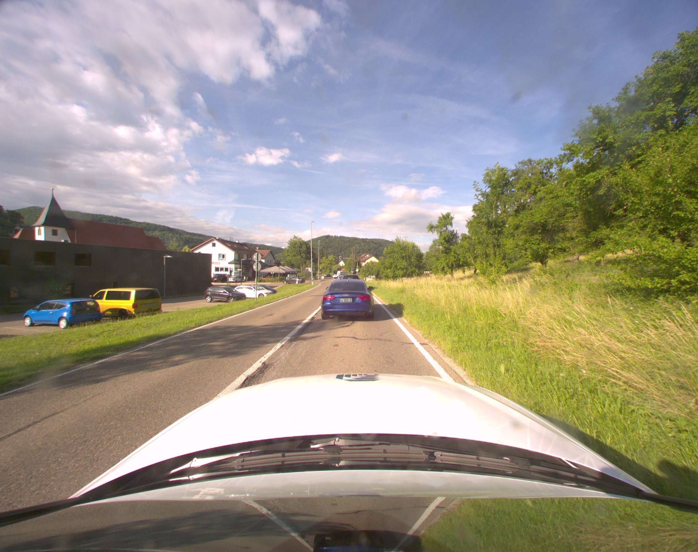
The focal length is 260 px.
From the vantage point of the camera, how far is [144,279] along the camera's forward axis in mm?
29976

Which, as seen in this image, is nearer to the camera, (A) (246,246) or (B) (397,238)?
(B) (397,238)

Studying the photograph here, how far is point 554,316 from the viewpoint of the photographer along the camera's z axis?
5284mm

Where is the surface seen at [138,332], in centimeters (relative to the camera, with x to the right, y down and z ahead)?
(-696, 184, 843)

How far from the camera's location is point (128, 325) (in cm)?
999

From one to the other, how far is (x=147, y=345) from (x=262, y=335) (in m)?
2.45

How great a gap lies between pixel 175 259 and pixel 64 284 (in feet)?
39.9

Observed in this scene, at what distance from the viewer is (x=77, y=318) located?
45.9 feet

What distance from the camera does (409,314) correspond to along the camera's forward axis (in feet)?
29.6

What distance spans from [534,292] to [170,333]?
11160 mm

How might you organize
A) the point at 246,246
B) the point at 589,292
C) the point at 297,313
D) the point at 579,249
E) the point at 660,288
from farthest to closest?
the point at 246,246 → the point at 579,249 → the point at 297,313 → the point at 589,292 → the point at 660,288

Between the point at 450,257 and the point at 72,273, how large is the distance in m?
37.2

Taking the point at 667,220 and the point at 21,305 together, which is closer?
the point at 667,220

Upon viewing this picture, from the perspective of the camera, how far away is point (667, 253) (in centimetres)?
501

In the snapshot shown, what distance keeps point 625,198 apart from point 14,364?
14.3 m

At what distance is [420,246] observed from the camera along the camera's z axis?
161 feet

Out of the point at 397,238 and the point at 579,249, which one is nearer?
the point at 579,249

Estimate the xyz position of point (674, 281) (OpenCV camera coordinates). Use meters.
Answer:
(6.19, 0.14, 5.04)

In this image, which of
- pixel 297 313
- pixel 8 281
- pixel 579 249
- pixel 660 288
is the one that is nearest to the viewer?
pixel 660 288

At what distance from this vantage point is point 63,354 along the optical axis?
6197 mm

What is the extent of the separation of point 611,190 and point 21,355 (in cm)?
1484

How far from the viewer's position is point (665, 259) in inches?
205

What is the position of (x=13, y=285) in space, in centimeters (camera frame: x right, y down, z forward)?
(-2651, 84, 2031)
